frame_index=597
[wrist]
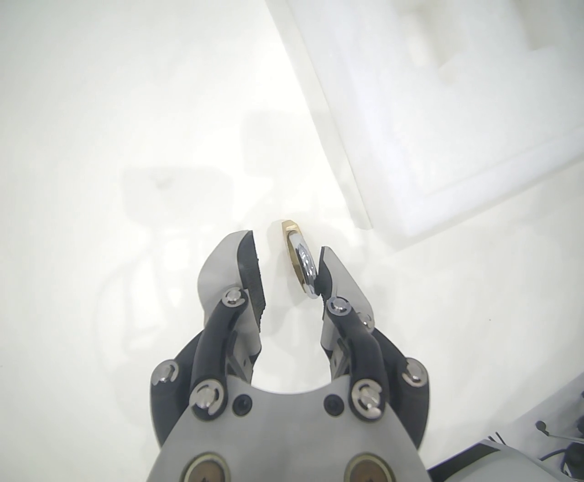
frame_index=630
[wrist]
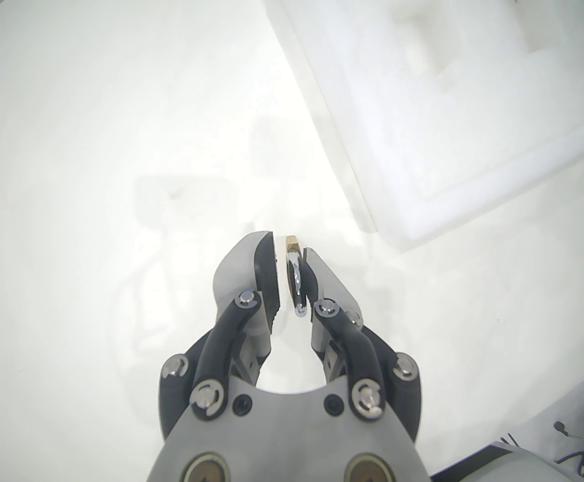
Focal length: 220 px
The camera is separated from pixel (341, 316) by 3 in.
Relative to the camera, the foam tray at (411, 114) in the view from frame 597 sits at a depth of 5 in.
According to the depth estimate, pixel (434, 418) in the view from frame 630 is 9 in from the camera.
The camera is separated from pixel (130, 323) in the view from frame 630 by 7 in.
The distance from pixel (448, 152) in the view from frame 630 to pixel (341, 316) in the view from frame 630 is 5 in.
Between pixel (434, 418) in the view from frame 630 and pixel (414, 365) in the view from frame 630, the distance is 9 in.
